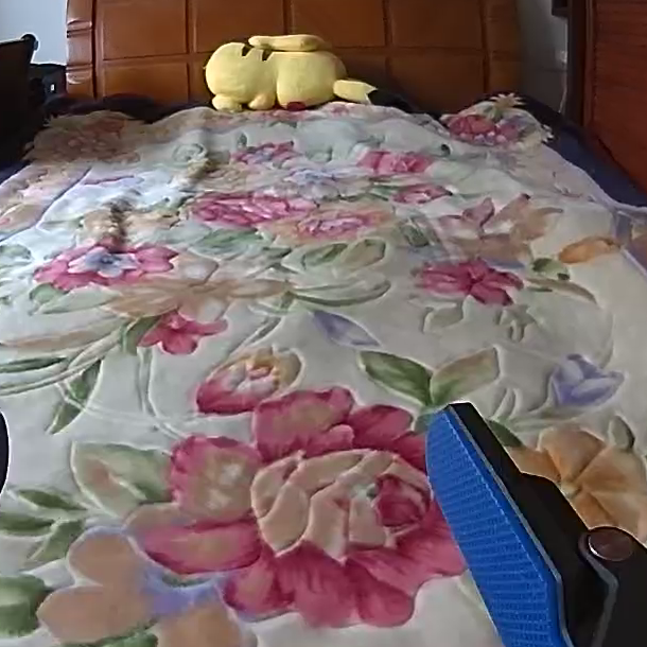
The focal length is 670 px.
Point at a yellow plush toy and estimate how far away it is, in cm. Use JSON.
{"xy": [277, 69], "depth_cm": 156.3}
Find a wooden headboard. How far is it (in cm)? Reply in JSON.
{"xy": [419, 25], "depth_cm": 170.3}
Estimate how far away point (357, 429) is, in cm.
45.5
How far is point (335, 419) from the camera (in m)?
0.469
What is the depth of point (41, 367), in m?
0.569
